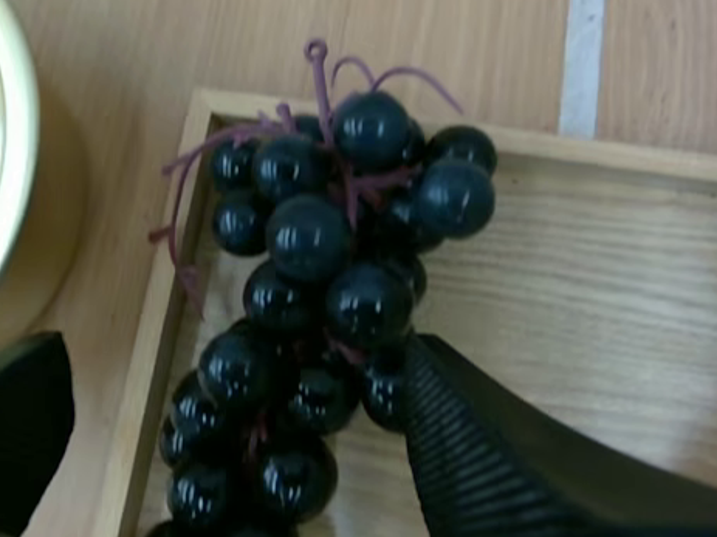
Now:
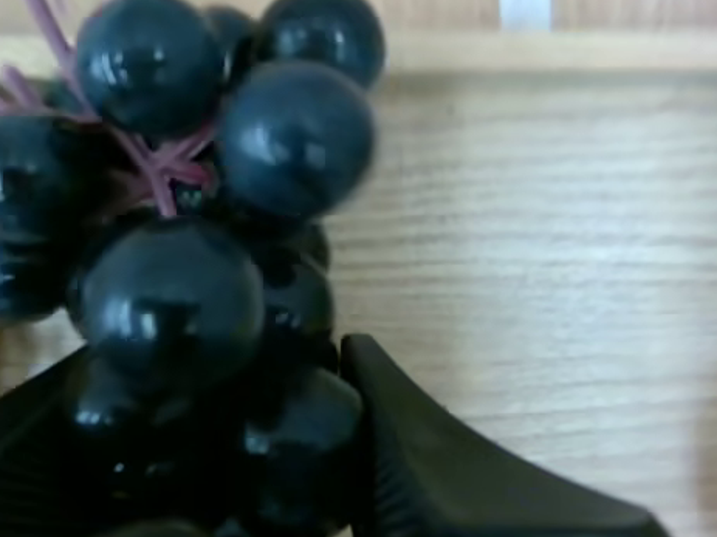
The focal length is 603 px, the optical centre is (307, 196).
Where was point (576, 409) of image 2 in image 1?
[579, 408]
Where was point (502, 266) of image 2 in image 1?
[536, 294]
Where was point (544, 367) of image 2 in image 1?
[558, 372]
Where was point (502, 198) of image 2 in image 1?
[542, 248]
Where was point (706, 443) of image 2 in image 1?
[679, 454]
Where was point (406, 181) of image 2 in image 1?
hidden
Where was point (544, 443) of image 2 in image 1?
hidden
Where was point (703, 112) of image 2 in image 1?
[696, 212]
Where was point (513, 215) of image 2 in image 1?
[549, 260]
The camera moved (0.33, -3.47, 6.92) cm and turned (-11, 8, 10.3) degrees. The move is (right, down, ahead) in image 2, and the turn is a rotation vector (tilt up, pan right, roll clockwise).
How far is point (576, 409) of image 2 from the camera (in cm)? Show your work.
Match in image 1: (579, 408)
Lens distortion: small
Corrected for the turn = (579, 408) rotated by (11, -8, -10.3) degrees = (495, 238)
Parallax in y = 238 - 409 = -171 px
Pixels from centre = 238 - 196 = 42 px
Depth = (focal length · move down - pixels from centre · move ahead) / parallax = (603 · (-3.47) - 42 · 6.92) / (-171) = (-2092.41 - 290.64) / (-171) = -2383.05 / (-171) = 13.9 cm
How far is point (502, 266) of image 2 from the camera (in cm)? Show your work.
Match in image 1: (536, 294)
Lens distortion: small
Corrected for the turn = (536, 294) rotated by (11, -8, -10.3) degrees = (446, 143)
Parallax in y = 143 - 266 = -123 px
Pixels from centre = 143 - 196 = -53 px
Depth = (focal length · move down - pixels from centre · move ahead) / parallax = (603 · (-3.47) - (-53) · 6.92) / (-123) = (-2092.41 - (-366.76)) / (-123) = -1725.65 / (-123) = 14.0 cm
